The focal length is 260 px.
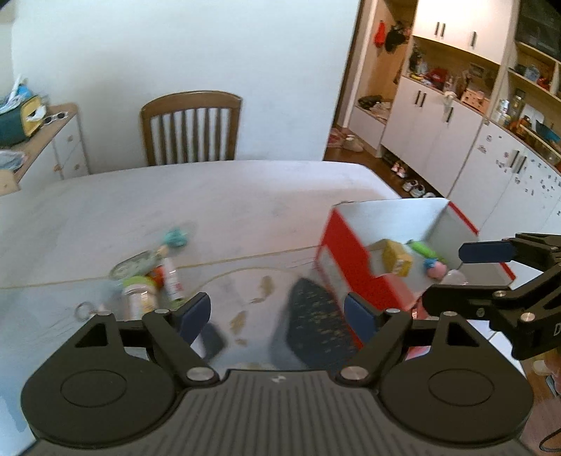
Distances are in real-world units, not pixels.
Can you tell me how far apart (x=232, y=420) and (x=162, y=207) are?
47.3 centimetres

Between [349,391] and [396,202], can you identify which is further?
[396,202]

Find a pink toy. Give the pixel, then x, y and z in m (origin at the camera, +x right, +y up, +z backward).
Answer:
(435,268), at (0.281, -0.062, -0.405)

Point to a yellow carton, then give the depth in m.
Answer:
(396, 261), 0.378 m

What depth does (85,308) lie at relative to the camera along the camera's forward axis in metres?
0.28

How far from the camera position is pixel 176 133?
1.09 m

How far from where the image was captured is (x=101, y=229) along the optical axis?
39.4 cm

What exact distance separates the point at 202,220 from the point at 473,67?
2654 mm

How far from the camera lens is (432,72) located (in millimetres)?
1917

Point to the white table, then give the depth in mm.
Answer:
(210, 196), 501 mm

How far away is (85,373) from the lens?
0.160ft

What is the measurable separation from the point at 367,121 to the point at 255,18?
218.8cm

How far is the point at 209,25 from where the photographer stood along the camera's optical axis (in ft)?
2.66

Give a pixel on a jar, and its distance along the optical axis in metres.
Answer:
(140, 296), 0.276 metres

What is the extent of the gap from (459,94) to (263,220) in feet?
8.09

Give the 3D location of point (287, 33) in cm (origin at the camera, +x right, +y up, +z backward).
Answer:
(4.5, 90.6, -93.6)

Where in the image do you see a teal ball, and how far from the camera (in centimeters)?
(177, 237), 38.6 centimeters

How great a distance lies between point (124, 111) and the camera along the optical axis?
3.062ft

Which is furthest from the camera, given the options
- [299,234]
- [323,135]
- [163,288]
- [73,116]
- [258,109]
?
[323,135]

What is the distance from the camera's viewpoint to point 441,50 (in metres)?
1.67

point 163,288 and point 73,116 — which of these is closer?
point 163,288

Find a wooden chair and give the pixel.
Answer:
[191, 128]

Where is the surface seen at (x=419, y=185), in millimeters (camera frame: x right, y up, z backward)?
(1310, 450, -2142)
